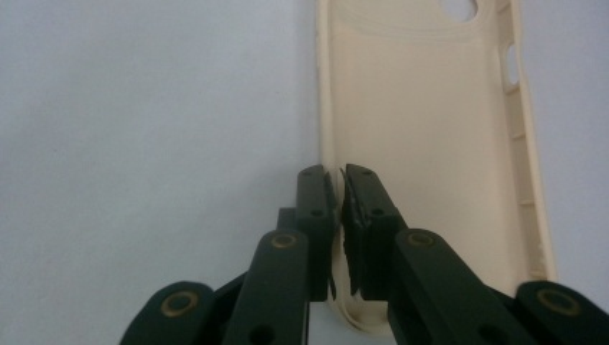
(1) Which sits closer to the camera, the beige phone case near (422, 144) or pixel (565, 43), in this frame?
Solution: beige phone case near (422, 144)
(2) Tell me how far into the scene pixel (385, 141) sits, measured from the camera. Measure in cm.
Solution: 11.7
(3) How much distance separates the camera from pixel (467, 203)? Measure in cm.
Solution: 11.7
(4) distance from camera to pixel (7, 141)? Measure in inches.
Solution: 3.9
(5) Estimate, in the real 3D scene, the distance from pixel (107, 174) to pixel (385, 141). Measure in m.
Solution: 0.098
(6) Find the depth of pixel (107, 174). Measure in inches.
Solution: 4.0
